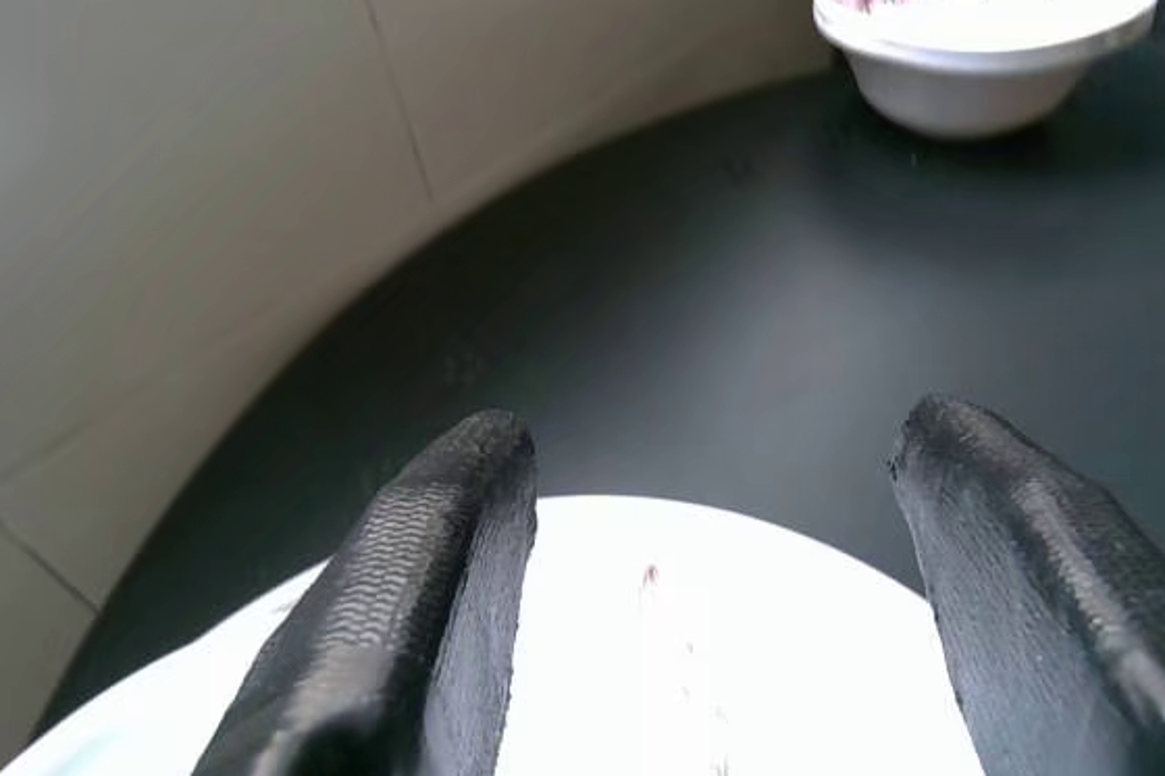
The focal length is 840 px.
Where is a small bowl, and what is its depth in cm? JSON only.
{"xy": [985, 13], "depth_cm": 38.3}
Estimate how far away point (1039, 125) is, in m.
0.35
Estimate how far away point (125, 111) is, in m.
0.25
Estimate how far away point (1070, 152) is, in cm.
33.7
